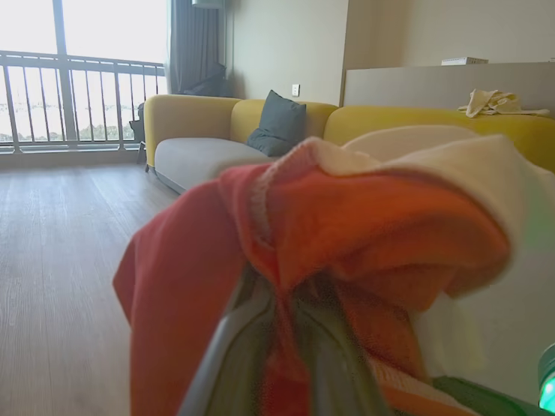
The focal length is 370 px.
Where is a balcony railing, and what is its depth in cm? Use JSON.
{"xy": [29, 100], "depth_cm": 295.3}
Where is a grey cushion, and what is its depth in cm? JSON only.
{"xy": [279, 133], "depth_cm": 215.2}
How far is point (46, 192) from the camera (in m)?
2.341
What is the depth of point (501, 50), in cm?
177.1
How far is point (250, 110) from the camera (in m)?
2.636
